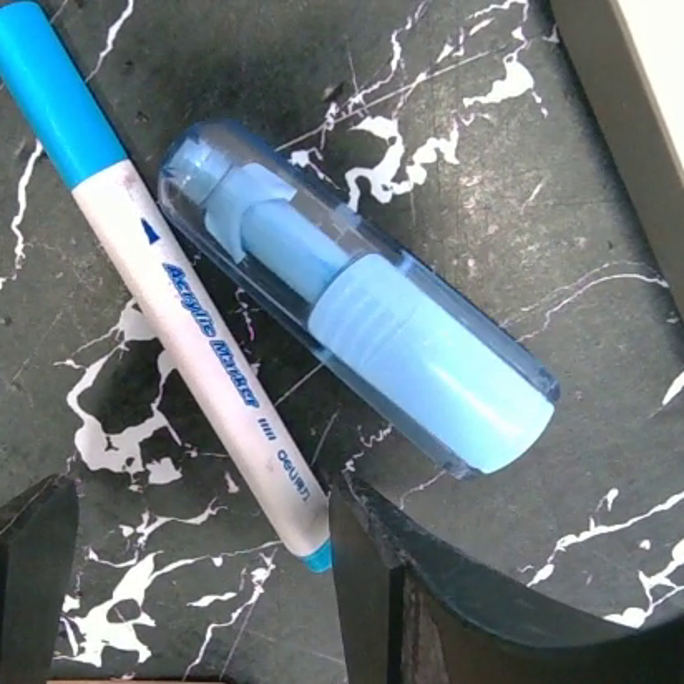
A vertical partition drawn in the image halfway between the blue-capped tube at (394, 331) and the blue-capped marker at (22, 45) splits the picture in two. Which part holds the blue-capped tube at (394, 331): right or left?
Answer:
right
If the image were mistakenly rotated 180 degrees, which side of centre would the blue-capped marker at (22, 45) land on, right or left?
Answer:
right
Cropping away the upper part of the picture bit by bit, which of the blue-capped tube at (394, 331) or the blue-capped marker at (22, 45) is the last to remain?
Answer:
the blue-capped tube
